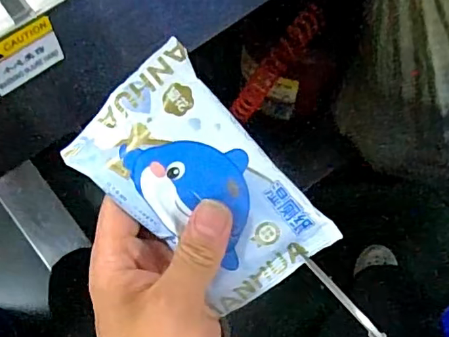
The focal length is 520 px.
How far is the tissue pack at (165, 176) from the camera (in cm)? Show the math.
Edge pixels: (114, 91), (278, 284)
True size ≈ 14.1 cm
Size in pixels = √((278 − 114)² + (284 − 91)²) = 253 px
Depth = focal length × true size ÷ size in pixels = 520 × 14.1 ÷ 253 = 29.0 cm
